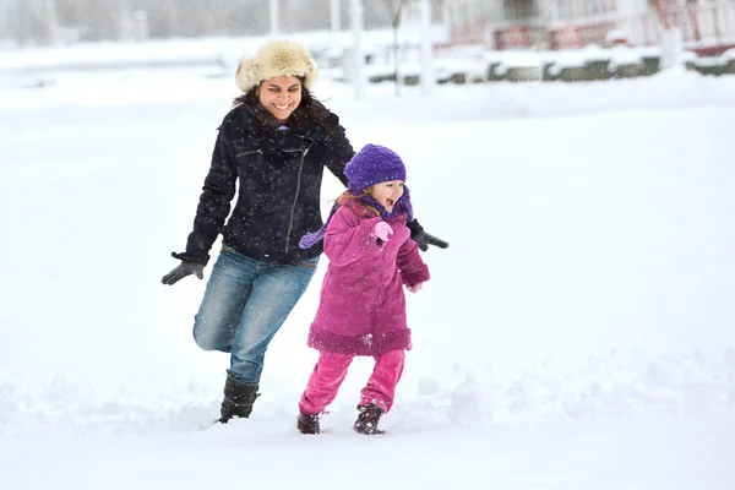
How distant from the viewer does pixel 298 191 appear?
9.57 m

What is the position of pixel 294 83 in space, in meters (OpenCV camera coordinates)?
(-0.29, -0.64, 9.52)

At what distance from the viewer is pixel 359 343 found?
9094 millimetres

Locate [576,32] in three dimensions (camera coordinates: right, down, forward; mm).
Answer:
(5797, -5899, 66625)

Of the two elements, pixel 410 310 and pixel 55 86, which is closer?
pixel 410 310

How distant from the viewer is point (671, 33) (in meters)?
46.7

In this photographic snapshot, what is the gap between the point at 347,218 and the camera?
8.84 meters

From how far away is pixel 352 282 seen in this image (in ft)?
29.7

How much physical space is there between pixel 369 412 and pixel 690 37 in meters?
45.8

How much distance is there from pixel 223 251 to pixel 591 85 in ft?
105

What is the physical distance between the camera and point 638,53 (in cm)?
4931

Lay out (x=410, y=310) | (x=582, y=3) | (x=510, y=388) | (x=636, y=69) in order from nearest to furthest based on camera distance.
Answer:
(x=510, y=388) → (x=410, y=310) → (x=636, y=69) → (x=582, y=3)

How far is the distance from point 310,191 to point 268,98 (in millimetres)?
419

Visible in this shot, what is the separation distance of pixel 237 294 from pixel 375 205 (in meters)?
1.06

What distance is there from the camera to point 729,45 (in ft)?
165

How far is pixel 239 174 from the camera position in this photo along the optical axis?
31.6 feet

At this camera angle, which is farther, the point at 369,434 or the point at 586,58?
the point at 586,58

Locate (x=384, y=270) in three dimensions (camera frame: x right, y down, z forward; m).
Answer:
(0.06, 0.09, 9.05)

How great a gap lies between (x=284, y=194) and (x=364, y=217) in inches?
27.9

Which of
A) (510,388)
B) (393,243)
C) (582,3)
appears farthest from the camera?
(582,3)

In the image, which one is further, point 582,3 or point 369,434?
point 582,3

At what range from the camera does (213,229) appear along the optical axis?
9781 millimetres

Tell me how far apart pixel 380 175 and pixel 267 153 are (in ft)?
2.49
